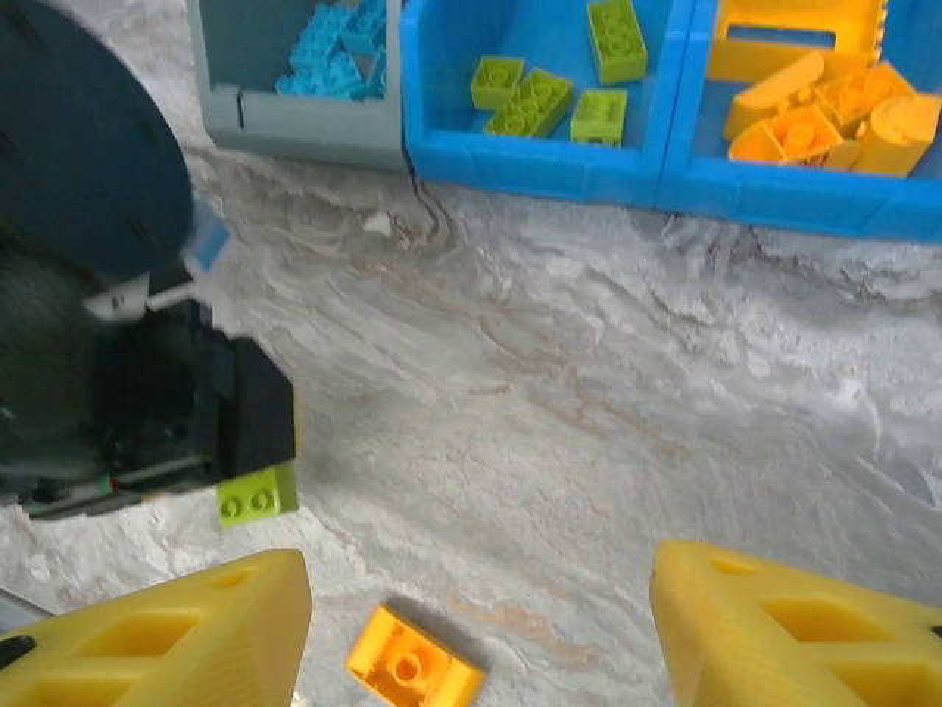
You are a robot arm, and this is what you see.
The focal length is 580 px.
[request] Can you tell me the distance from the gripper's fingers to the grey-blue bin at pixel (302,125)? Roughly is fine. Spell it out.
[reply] Three hundred fifty-eight millimetres.
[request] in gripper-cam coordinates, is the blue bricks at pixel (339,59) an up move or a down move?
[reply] Up.
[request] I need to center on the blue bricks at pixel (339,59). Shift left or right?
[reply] Left.
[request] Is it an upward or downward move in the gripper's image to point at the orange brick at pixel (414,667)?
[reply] Down.
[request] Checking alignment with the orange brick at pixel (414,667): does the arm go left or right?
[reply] Left.
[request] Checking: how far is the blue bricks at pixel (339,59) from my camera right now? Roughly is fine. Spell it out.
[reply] Four hundred thirty-nine millimetres.
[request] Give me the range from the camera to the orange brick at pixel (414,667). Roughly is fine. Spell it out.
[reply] Two hundred sixty-five millimetres.
